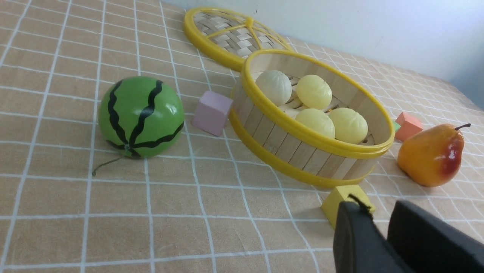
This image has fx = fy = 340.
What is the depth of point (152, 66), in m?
0.469
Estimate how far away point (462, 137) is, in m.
0.480
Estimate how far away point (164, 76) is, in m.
0.463
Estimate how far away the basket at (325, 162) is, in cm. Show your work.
Real size ≈ 19.2 cm
Opposite edges: (237, 83), (378, 158)
Size in pixels = √((378 - 237)² + (158 - 83)²) = 160 px
Depth = focal length × real size / size in pixels = 340 × 19.2 / 160 = 40.8 cm
